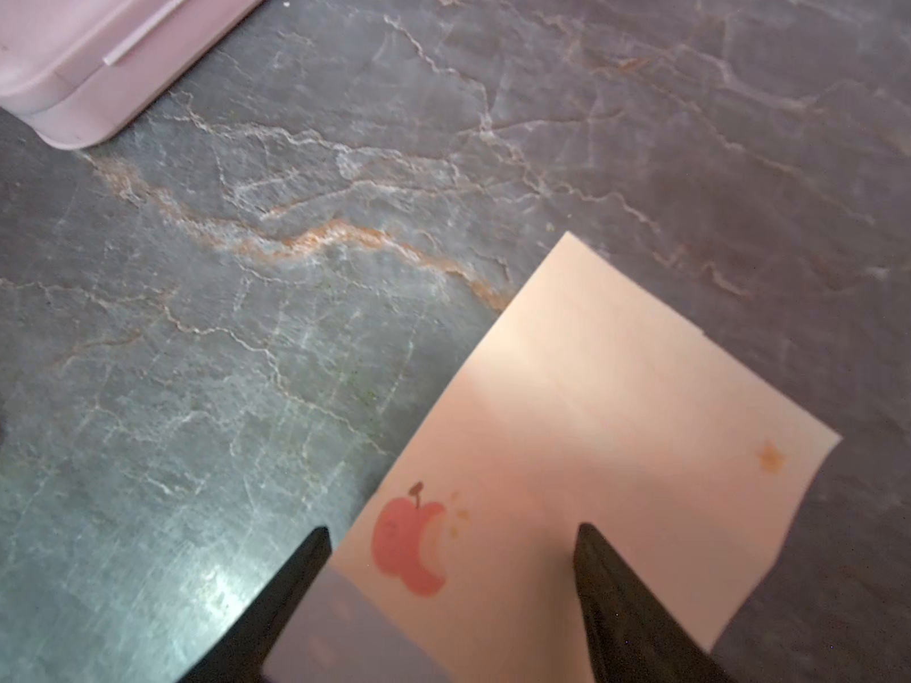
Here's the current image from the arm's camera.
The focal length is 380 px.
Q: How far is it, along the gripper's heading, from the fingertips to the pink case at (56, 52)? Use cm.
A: 6.9
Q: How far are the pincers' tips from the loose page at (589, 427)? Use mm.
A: 49
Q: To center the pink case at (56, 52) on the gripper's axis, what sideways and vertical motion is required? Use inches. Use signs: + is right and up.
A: [-4.5, 4.2]
